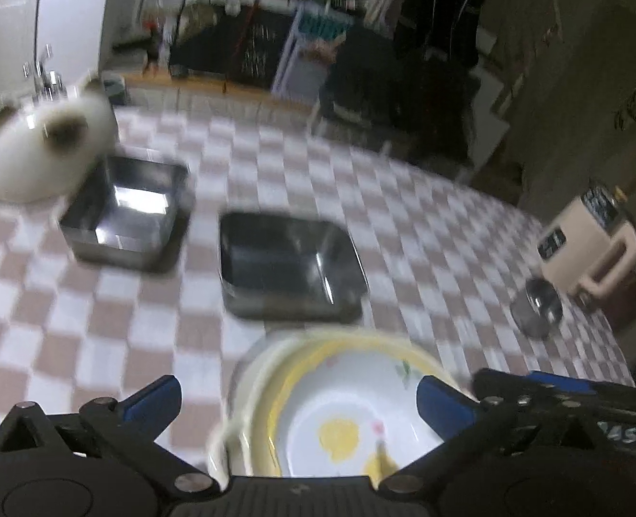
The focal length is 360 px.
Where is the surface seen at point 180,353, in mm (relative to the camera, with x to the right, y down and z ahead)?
(-109, 74, 263)

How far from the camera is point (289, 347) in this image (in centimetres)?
23.0

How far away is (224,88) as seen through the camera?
1857 mm

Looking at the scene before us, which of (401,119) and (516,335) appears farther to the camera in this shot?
(401,119)

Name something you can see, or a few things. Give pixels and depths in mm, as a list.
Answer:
- cream two-handled dish (242, 406): 200 mm
- white cat-shaped jar (46, 152): 272 mm
- beige appliance (587, 247): 529 mm

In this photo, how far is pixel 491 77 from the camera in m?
1.90

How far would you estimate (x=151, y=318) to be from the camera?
0.27 metres

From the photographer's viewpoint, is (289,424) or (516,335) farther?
(516,335)

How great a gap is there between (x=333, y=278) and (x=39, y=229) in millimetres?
314

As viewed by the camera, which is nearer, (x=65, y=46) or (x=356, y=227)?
(x=356, y=227)

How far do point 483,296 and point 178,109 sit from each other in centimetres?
196.6

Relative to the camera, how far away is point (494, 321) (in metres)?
0.44

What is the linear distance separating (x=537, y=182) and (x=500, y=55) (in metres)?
1.20

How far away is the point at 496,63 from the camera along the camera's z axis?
5.958 ft

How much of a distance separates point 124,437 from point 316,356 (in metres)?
0.17

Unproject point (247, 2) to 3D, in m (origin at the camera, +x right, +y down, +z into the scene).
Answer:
(-0.345, -1.386, 1.529)

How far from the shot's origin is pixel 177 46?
5.438ft

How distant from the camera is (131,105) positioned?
5.773ft
